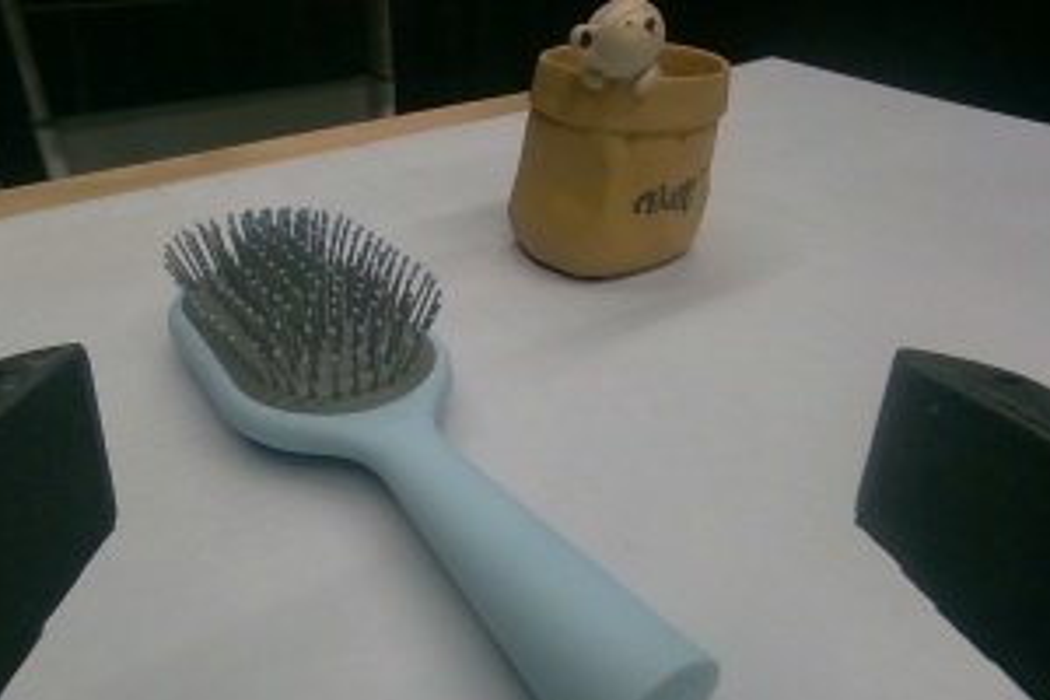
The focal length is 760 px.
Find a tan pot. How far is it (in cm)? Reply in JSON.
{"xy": [610, 194], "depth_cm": 29.0}
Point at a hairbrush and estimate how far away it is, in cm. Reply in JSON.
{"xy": [306, 306], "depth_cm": 23.2}
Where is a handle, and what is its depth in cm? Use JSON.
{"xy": [621, 677], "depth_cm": 13.4}
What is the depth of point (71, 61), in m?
1.47
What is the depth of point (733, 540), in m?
0.20
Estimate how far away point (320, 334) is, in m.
0.22
